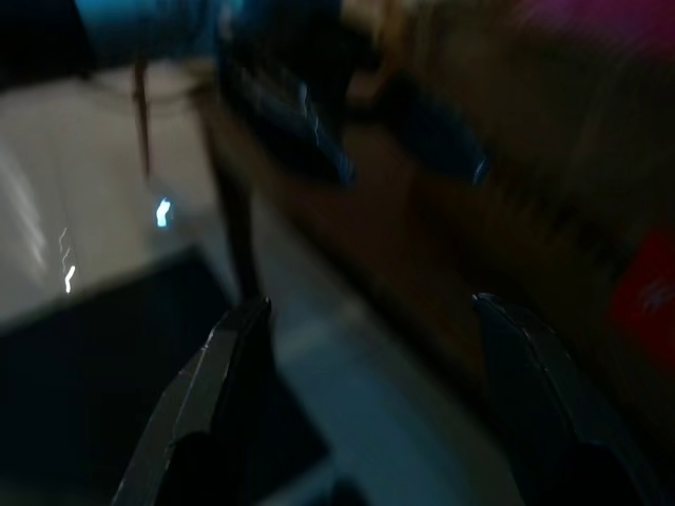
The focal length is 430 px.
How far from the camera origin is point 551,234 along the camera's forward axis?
26.4 cm

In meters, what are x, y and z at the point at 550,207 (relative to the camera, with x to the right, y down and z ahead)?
(0.131, -0.025, 0.257)

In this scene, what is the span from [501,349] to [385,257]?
290 mm

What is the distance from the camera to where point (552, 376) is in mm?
75

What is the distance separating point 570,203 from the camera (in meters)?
0.242

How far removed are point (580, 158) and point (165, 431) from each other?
0.776ft

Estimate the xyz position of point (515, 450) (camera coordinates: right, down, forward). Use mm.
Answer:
(35, 39, 80)

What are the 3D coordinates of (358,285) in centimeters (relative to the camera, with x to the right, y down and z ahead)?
(1.9, 3.3, 36.3)

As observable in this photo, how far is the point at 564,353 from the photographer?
0.079 meters

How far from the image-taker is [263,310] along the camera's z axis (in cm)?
9.4

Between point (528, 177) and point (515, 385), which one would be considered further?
point (528, 177)

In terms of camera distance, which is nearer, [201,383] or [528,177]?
[201,383]

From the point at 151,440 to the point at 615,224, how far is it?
9.27 inches

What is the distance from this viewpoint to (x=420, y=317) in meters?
0.318

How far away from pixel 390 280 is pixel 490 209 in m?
0.099

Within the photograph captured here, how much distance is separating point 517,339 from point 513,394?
11mm

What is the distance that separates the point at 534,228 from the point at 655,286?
3.26 inches

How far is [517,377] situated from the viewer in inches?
3.28

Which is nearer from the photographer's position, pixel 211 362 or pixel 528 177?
pixel 211 362

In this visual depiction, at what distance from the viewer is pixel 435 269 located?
14.33 inches

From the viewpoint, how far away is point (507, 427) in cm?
8.4
